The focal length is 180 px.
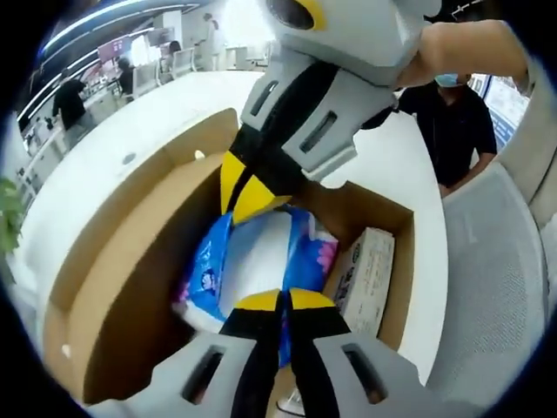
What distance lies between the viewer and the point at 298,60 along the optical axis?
82 mm

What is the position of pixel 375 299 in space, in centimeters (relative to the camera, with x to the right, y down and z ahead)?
(6.1, 6.1, 10.2)

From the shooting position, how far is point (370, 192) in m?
0.125

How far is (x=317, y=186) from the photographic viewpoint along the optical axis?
14.3 cm

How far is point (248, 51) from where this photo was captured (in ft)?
10.320

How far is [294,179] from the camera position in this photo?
0.336 feet

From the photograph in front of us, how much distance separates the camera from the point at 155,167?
8.12 inches

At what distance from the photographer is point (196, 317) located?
105mm

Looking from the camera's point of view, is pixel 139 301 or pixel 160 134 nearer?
pixel 139 301

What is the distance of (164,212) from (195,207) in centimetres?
2.3

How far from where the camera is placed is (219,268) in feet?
0.377

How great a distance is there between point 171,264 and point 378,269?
14.8cm

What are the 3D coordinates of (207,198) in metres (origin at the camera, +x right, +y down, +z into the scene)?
(-0.058, -0.007, 0.130)

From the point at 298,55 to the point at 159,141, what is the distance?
1.165 ft

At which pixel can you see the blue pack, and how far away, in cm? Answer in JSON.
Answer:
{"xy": [261, 261], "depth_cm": 13.4}

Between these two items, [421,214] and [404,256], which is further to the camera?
[421,214]

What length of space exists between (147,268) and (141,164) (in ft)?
0.577

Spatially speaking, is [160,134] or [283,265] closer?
[283,265]
